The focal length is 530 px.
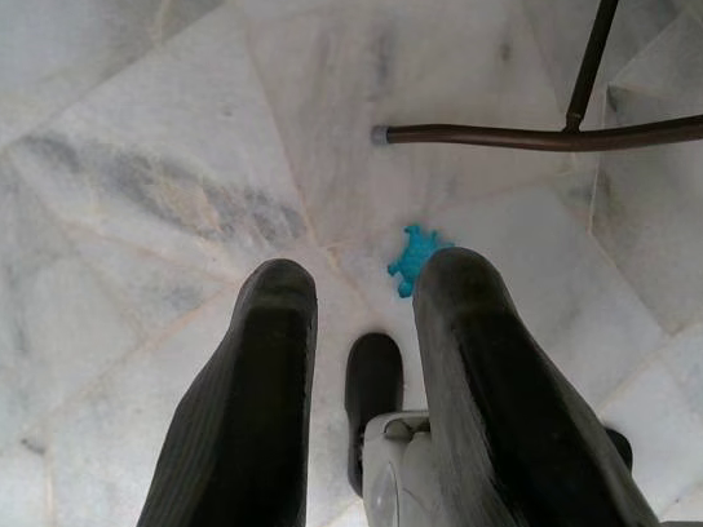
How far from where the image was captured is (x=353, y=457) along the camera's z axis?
0.623 meters

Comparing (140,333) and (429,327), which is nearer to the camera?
(429,327)

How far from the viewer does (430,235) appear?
669 millimetres

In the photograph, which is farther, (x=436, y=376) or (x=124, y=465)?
(x=124, y=465)

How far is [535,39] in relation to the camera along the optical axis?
2.307 feet

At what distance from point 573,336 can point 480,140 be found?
0.914 feet

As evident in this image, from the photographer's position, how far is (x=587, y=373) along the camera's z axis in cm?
67.6

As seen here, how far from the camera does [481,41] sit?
2.283ft

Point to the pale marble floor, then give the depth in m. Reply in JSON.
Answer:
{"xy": [109, 105], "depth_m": 0.662}

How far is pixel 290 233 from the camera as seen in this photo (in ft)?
2.167

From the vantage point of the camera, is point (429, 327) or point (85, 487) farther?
point (85, 487)

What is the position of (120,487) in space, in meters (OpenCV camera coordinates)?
(-0.275, 0.267, 0.629)

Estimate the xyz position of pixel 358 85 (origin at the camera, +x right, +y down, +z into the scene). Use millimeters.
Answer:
(9, -230, 679)

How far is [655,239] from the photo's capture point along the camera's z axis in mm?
694

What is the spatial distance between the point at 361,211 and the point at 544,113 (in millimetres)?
275

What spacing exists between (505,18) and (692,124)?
33.8 centimetres

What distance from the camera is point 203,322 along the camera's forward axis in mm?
647

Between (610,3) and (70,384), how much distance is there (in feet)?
2.470
